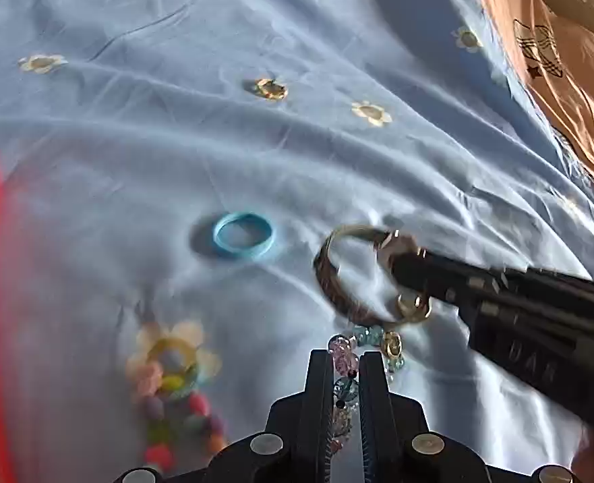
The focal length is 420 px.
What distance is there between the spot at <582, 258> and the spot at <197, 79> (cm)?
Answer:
49.7
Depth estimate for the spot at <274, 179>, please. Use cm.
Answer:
28.7
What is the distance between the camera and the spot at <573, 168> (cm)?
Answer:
56.4
